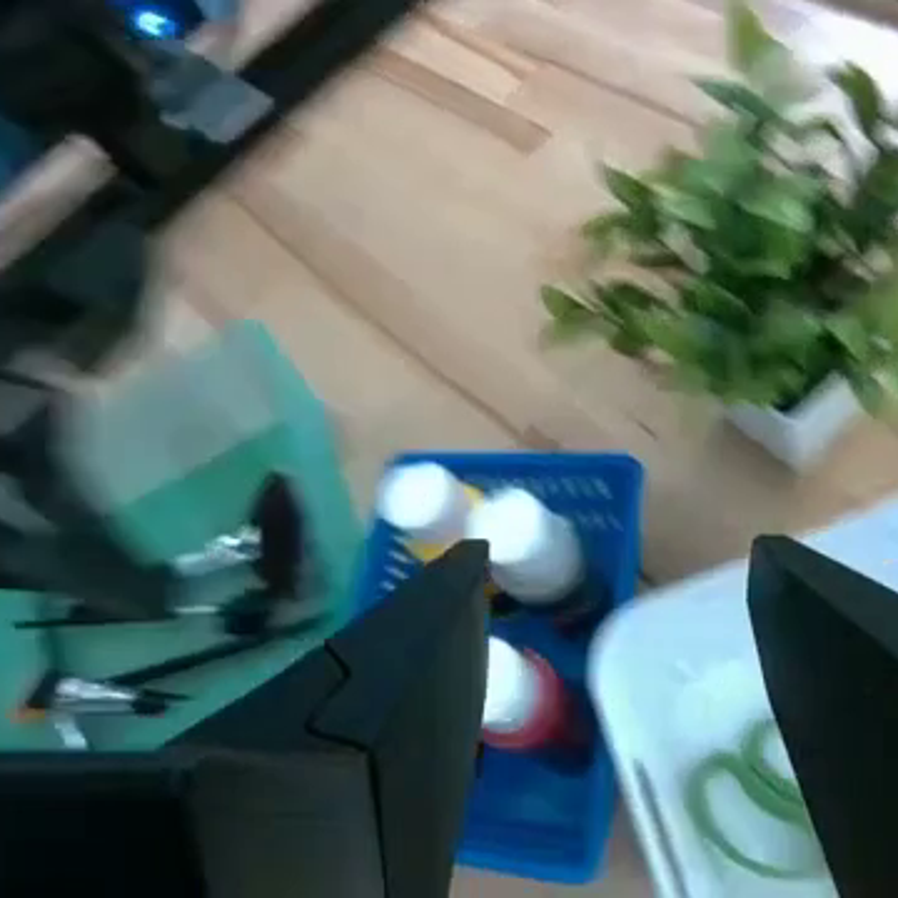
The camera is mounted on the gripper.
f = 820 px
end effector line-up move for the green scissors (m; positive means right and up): (+0.058, -0.163)
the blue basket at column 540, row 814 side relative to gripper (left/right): left
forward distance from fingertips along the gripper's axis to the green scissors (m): 0.146
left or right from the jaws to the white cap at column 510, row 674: left
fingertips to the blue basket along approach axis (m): 0.152
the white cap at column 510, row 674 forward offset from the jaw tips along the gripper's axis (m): 0.122
